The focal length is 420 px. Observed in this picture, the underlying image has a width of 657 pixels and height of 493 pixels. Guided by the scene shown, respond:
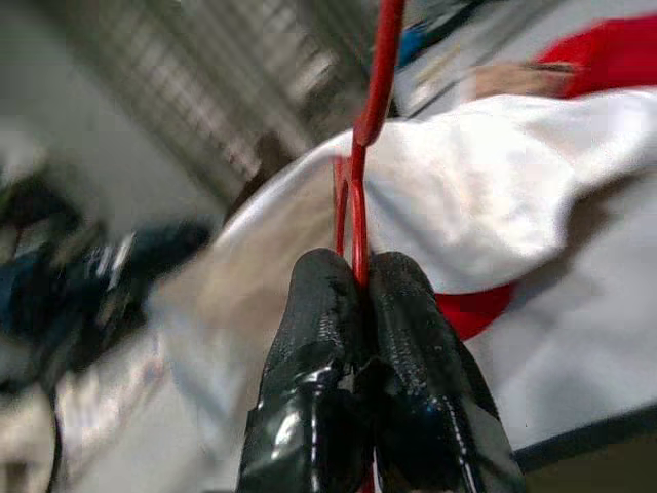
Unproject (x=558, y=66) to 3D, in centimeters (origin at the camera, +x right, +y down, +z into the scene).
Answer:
(20.4, -15.5, 35.8)

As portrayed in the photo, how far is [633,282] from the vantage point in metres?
0.208

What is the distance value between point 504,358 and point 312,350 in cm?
20.4

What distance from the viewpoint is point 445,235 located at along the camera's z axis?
0.244 metres

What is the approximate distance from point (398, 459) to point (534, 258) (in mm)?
200

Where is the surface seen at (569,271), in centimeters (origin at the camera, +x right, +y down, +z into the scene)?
(14.4, 1.6, 24.3)

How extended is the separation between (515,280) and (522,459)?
11.4 cm

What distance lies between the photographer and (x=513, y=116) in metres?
0.275

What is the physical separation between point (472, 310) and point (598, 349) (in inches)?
3.00

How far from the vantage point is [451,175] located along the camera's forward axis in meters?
0.261

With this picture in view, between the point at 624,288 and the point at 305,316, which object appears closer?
the point at 305,316

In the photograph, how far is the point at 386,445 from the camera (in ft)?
0.202

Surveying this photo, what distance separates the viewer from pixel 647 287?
0.201 meters

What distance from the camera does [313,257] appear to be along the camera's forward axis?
8.8cm

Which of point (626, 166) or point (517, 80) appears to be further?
point (517, 80)

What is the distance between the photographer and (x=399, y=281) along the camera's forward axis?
0.078 m

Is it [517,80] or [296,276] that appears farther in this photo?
[517,80]

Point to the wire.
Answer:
[383, 62]
